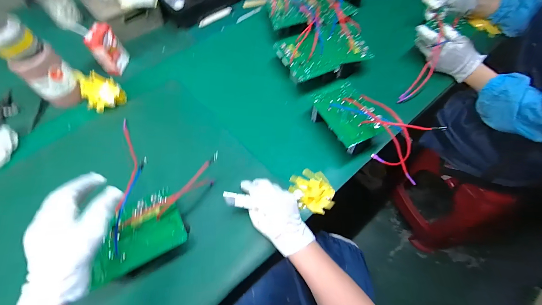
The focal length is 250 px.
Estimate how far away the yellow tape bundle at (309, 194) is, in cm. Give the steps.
Opposite edges: (296, 175), (323, 214)
Actual span ≈ 9.6 cm
Span in the image = √((323 − 296)² + (214 − 175)²) = 47 px
Distance = focal length × actual span / span in the image = 250 × 9.6 / 47 = 51.1 cm
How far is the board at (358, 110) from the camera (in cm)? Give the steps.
Opposite edges: (312, 107), (446, 127)
Actual span ≈ 28.4 cm
Span in the image = √((446 − 312)² + (127 − 107)²) = 135 px
Distance = focal length × actual span / span in the image = 250 × 28.4 / 135 = 52.6 cm
